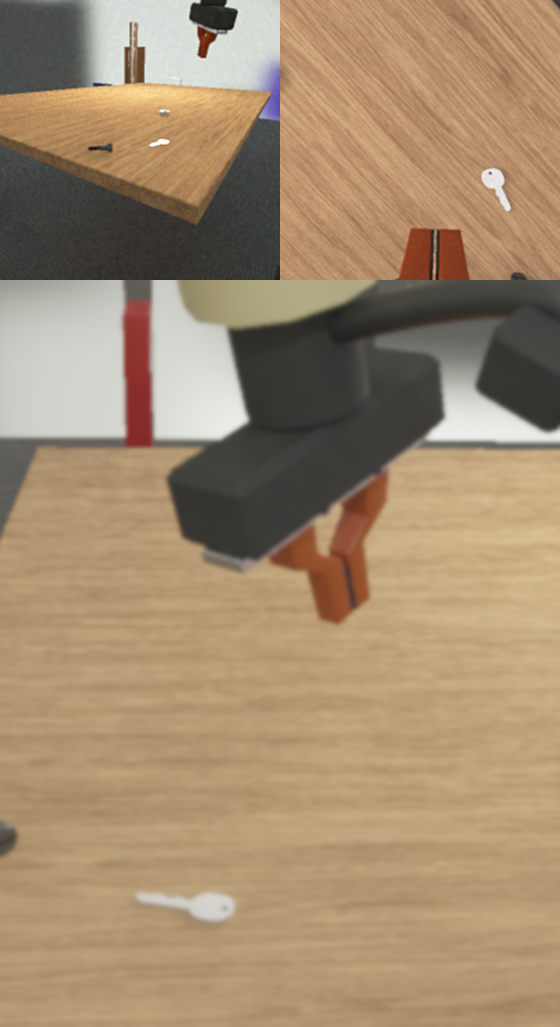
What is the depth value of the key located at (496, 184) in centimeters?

33.8 centimeters.

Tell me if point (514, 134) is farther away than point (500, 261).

No.

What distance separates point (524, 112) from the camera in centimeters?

30.1 centimeters.

